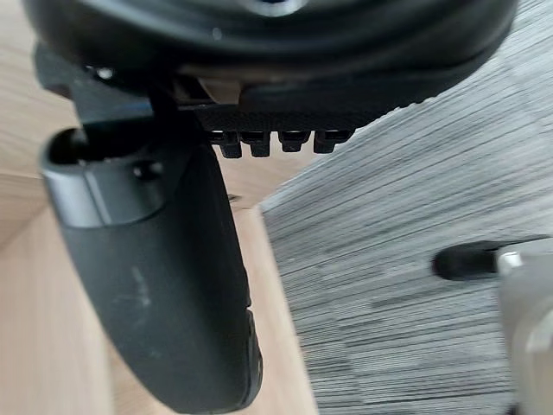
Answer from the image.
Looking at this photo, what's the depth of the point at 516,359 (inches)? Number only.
9.0
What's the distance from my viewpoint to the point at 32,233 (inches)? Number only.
14.6
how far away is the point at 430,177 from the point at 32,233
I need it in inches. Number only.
27.1
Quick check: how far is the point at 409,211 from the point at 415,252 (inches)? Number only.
3.3
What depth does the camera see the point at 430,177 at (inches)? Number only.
20.9
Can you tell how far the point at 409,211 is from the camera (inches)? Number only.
21.4
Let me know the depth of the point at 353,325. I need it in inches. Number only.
22.9
